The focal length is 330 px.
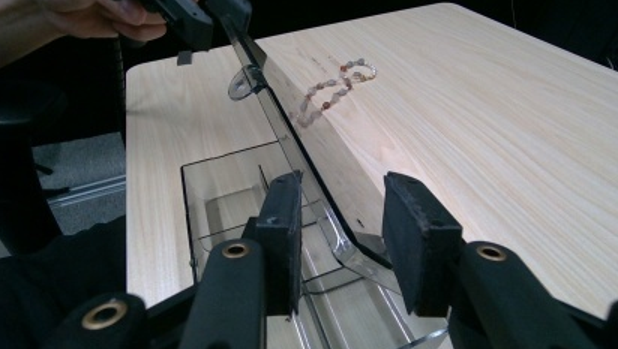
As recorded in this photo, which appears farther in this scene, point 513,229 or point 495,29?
point 495,29

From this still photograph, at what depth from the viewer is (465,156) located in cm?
31.6

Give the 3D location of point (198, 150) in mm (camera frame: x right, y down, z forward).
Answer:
(-115, -25, 342)

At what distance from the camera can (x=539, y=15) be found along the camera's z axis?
1205 mm

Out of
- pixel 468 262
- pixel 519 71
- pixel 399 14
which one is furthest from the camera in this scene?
pixel 399 14

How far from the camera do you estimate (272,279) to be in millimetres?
73

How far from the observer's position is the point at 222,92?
425mm

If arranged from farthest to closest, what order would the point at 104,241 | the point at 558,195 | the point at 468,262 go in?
the point at 104,241, the point at 558,195, the point at 468,262

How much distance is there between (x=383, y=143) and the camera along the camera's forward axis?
0.34 metres

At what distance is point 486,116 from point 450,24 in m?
0.27

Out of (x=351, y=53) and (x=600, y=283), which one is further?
(x=351, y=53)

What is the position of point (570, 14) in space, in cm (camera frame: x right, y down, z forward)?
(92.0, -56.4, 112.9)

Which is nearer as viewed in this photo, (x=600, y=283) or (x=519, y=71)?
(x=600, y=283)

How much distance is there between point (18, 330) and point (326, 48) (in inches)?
18.65

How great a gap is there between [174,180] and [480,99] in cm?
35.5

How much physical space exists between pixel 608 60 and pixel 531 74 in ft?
3.66

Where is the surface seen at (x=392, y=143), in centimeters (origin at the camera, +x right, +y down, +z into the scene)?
(8.6, -3.3, 33.6)

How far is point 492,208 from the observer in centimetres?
27.0

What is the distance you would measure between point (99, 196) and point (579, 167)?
1.31m

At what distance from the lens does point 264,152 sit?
0.937 feet

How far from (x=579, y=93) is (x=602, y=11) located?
3.385 ft

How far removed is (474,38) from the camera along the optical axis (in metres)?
0.51

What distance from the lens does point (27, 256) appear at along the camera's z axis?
0.33 metres
